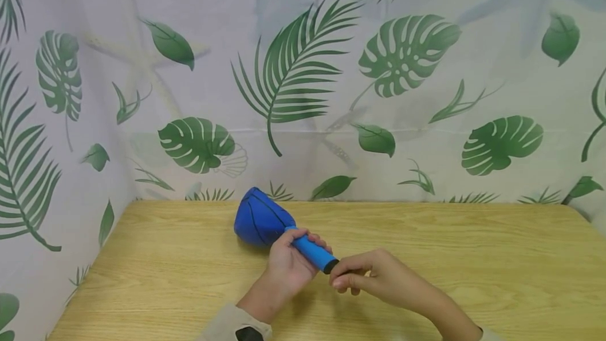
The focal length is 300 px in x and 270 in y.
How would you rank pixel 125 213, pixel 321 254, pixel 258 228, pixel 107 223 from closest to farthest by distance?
pixel 321 254 → pixel 258 228 → pixel 107 223 → pixel 125 213

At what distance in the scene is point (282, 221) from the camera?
51.9cm

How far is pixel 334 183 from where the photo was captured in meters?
0.653

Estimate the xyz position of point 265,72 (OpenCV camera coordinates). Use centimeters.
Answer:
(-6.2, -17.8, 49.3)

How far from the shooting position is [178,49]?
45.4 centimetres

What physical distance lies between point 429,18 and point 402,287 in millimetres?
410

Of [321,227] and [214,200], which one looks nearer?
[321,227]

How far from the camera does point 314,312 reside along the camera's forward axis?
1.577 ft

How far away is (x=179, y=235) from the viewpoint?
594mm

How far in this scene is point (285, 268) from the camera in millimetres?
414

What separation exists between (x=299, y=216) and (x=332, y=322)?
0.794ft

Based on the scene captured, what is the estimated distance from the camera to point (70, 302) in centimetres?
46.5

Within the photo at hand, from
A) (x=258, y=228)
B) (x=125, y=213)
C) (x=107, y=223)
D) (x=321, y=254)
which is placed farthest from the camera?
(x=125, y=213)

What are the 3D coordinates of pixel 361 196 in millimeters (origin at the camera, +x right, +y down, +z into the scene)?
(132, 67, 694)

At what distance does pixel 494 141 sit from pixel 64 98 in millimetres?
735

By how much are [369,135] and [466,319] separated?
34.8 centimetres

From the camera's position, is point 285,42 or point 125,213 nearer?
point 285,42

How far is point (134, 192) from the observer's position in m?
0.659

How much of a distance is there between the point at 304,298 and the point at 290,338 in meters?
0.073

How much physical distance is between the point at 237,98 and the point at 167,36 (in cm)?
14.7

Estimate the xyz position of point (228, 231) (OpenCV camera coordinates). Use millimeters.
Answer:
(-157, 144, 607)

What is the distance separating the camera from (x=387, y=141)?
1.931ft

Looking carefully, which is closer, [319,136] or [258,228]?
[258,228]
